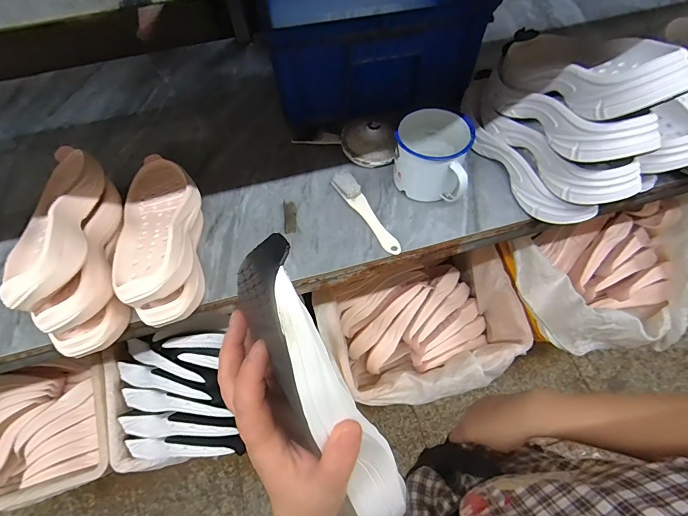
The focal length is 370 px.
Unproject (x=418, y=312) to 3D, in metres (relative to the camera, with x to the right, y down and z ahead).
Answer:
(0.201, 0.148, 1.005)

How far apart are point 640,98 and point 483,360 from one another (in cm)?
64.7

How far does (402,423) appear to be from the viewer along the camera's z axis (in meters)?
1.291

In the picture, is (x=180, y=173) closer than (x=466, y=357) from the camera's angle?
Yes

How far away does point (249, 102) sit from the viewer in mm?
701

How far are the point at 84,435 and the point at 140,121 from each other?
32.18 inches

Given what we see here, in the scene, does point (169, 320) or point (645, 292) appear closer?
point (169, 320)

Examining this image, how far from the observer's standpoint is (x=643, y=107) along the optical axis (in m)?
0.394

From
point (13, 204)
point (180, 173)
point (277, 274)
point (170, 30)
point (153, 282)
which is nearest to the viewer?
point (277, 274)

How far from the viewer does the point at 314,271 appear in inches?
20.26

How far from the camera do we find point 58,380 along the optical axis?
100.0 cm

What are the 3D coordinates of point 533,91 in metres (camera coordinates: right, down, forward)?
(0.254, -0.224, 0.501)

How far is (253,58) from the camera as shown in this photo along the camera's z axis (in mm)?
762

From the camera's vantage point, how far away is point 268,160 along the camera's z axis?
631 mm

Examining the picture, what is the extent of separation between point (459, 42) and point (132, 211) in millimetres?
552

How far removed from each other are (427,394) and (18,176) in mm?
901

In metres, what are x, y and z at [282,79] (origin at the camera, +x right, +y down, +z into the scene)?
(-0.095, -0.278, 0.580)

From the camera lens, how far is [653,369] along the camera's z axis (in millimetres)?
1322

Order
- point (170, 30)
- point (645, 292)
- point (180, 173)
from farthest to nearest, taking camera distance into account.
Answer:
point (645, 292) > point (170, 30) > point (180, 173)

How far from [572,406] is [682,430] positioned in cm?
8.4

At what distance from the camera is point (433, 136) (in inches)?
22.63

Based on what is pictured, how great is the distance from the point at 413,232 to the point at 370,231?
6.2 cm

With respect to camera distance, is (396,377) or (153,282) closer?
(153,282)
